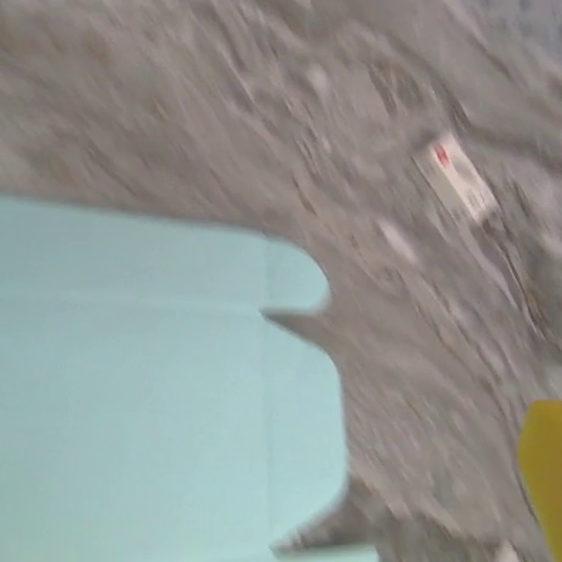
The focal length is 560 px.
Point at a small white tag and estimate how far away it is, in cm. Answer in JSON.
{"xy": [469, 199], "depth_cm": 35.3}
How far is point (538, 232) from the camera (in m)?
0.403
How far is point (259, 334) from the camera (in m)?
0.268
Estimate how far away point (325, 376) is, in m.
0.277
